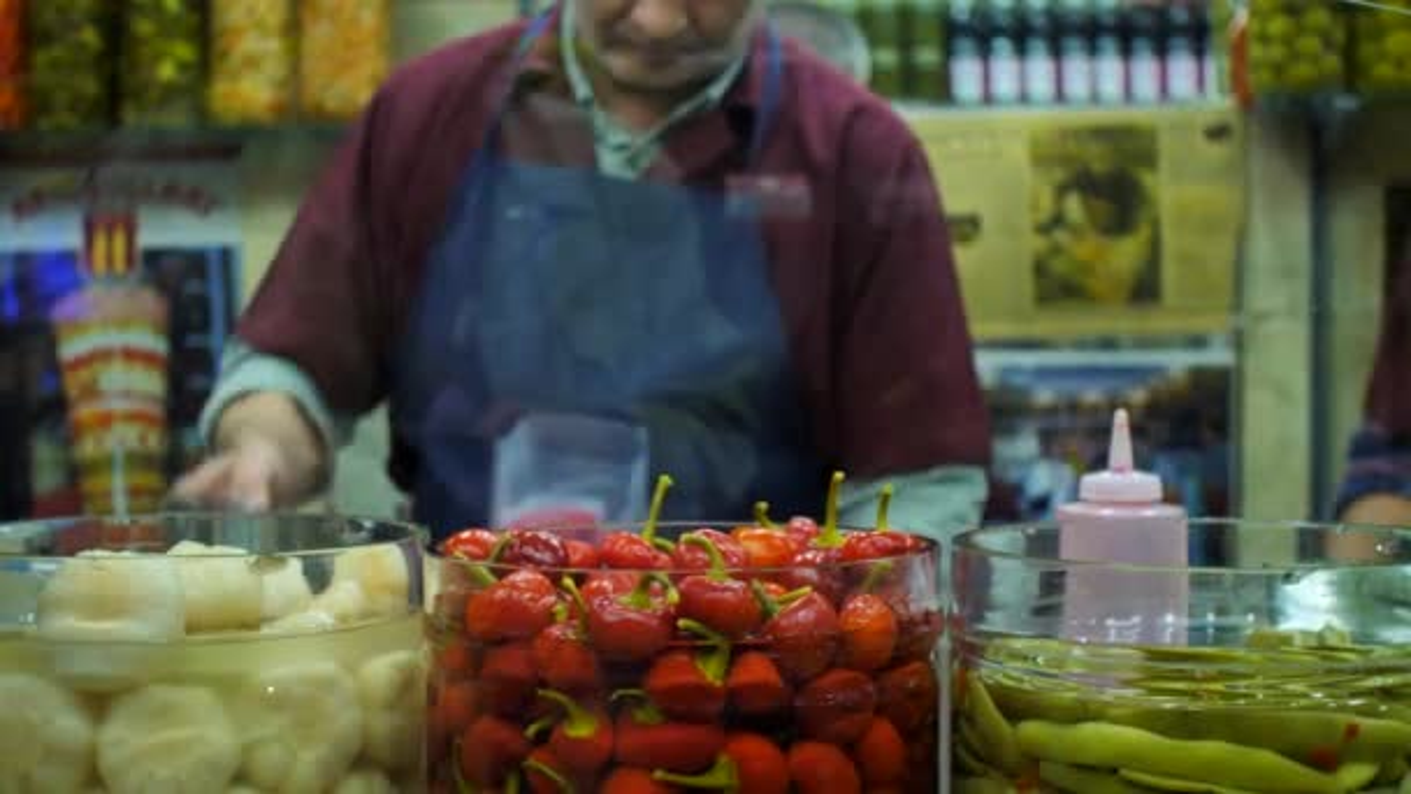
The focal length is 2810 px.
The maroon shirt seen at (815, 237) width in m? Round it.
0.5 metres
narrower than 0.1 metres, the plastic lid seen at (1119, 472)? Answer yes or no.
Yes
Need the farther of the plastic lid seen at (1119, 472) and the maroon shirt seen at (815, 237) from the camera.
The maroon shirt
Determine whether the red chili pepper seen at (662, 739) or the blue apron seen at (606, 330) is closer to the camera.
The red chili pepper
